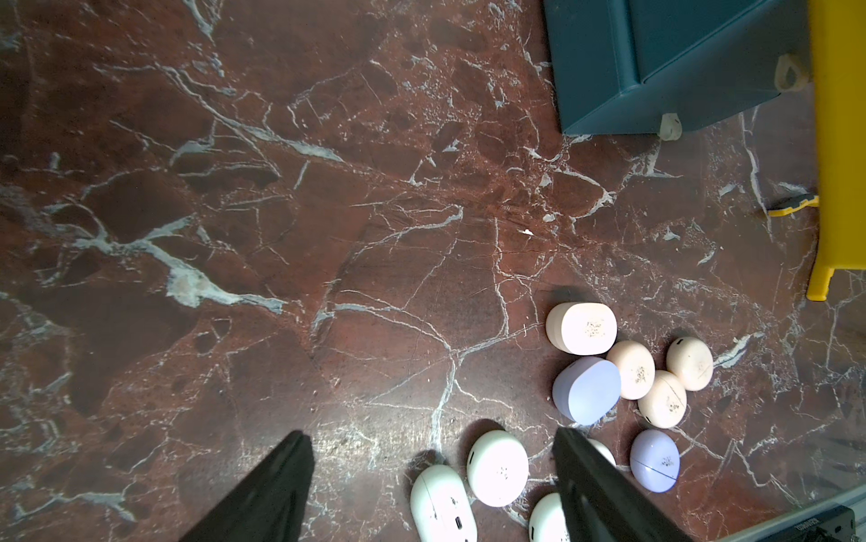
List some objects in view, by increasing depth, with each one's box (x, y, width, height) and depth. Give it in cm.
white round object: [410, 465, 68, 77], 20.6 cm
dark teal box: [544, 0, 266, 135], 21.6 cm
white round object: [467, 430, 62, 77], 22.4 cm
white round object: [546, 303, 71, 52], 24.8 cm
lavender round object: [552, 356, 69, 69], 25.0 cm
white round object: [606, 341, 49, 59], 27.3 cm
lavender round object: [630, 430, 50, 63], 27.9 cm
white round object: [638, 370, 49, 59], 28.4 cm
white round object: [667, 337, 47, 54], 29.8 cm

